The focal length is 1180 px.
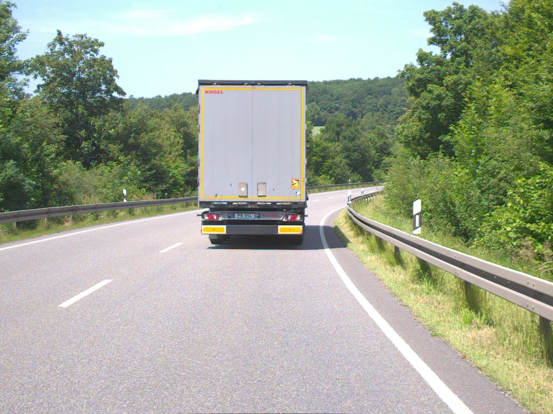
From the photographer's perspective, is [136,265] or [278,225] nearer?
[136,265]

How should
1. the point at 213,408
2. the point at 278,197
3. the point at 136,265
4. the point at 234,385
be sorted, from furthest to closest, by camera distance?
the point at 278,197 → the point at 136,265 → the point at 234,385 → the point at 213,408

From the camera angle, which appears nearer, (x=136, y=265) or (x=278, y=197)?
(x=136, y=265)

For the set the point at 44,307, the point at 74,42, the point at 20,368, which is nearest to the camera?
the point at 20,368

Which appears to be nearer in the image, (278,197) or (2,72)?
(278,197)

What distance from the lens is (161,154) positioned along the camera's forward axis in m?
75.5

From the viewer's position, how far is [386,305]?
15.4 metres

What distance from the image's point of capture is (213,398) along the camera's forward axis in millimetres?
8556

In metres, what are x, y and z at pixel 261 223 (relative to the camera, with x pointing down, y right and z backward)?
(0.42, -0.38, -29.55)

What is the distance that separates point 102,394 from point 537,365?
3.73 m

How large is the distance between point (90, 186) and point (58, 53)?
71.0 feet

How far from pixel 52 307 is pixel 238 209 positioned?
1456cm

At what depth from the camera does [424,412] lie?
811 cm

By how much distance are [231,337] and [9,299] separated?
4.63 meters

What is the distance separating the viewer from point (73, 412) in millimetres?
7941

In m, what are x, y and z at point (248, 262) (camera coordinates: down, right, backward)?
(1.11, -0.56, -23.64)

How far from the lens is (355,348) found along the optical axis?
11186 mm

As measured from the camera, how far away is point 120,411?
794 centimetres

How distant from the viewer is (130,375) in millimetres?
9454

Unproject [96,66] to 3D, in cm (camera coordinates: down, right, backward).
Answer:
(-876, -1122, -7376)

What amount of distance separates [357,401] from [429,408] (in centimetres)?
60

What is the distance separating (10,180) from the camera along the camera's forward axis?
3858cm

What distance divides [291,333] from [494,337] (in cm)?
221
